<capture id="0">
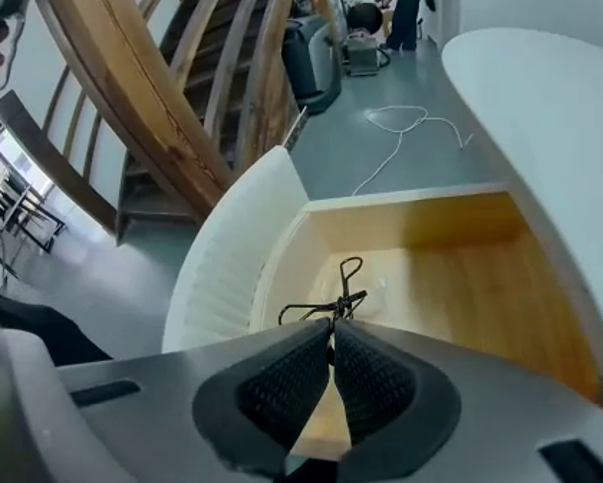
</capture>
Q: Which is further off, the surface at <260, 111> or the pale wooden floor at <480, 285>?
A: The surface at <260, 111>.
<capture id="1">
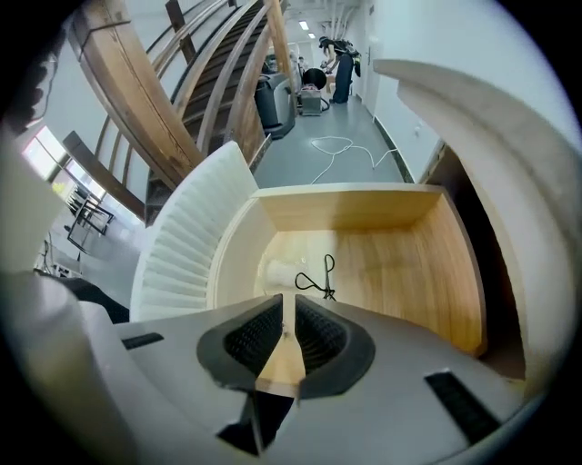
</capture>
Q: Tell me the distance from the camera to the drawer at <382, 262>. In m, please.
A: 0.212m.
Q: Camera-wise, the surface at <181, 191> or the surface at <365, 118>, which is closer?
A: The surface at <181, 191>.
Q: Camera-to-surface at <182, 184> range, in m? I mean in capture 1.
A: 0.112m.
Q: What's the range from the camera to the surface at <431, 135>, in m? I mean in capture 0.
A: 1.081m.
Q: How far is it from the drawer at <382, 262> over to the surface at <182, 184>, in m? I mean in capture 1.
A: 0.303m.
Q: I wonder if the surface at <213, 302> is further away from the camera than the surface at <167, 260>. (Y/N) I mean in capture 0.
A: N.
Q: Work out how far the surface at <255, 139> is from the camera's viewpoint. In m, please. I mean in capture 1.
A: 1.142m.
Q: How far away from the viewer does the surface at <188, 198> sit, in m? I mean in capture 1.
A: 0.114m.
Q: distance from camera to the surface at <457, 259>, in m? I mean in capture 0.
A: 0.245m.
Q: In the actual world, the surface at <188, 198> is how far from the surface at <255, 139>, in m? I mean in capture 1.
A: 1.348m.
